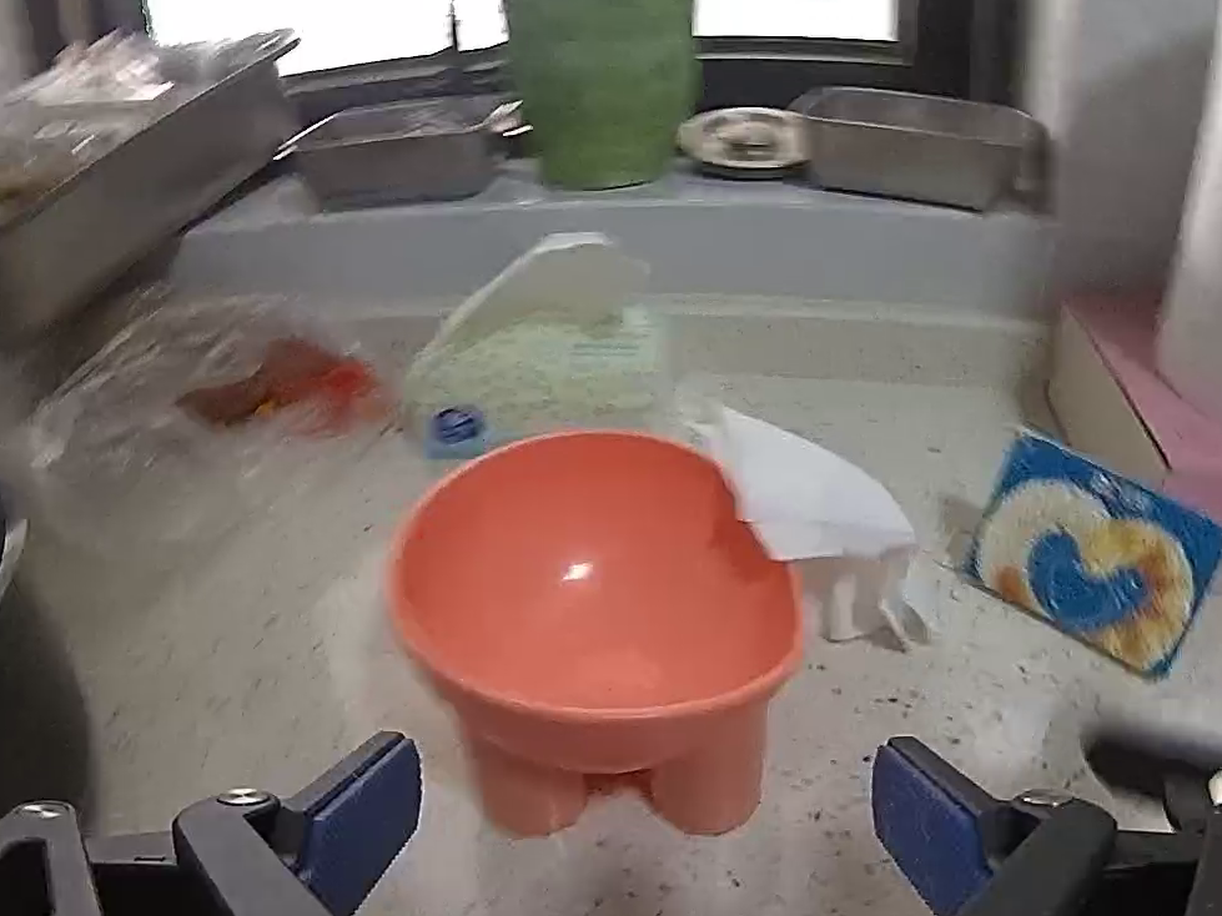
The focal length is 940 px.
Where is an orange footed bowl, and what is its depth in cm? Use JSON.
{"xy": [584, 593], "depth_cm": 33.9}
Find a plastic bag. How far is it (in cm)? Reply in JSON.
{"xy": [189, 418], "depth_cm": 46.0}
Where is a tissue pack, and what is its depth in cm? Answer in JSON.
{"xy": [1084, 548], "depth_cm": 36.2}
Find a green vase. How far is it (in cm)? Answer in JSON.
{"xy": [598, 1], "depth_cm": 44.3}
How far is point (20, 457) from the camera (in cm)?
38.0
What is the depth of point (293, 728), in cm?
34.7
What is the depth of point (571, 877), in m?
0.294
